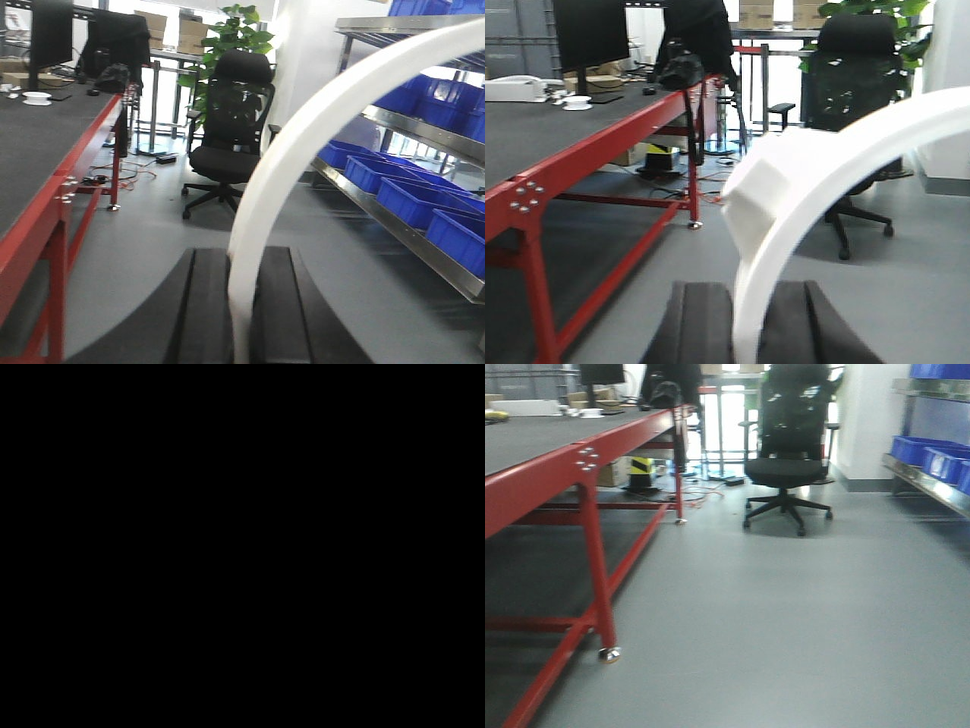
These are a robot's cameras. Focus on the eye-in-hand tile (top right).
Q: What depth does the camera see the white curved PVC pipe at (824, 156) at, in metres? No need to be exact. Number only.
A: 0.1
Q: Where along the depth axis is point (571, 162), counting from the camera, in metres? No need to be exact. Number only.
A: 1.4
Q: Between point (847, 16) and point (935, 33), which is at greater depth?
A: point (935, 33)
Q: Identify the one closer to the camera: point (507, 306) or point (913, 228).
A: point (507, 306)
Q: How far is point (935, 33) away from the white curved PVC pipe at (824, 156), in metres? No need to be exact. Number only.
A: 3.3
